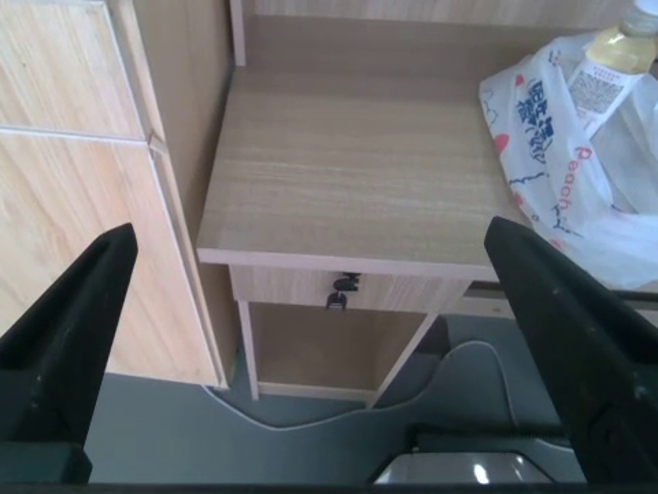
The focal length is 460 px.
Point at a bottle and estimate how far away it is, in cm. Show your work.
Pixel: (625, 47)
Endpoints: (595, 40), (639, 77)
Size in pixels = √((639 - 595)² + (77 - 40)²) = 57 px
True size ≈ 5.9 cm
Depth = focal length · true size / size in pixels = 460 · 5.9 / 57 = 47.6 cm
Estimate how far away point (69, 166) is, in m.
0.474
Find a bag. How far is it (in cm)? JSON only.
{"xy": [613, 218], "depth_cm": 40.6}
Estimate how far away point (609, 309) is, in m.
0.092
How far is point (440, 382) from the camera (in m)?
1.131
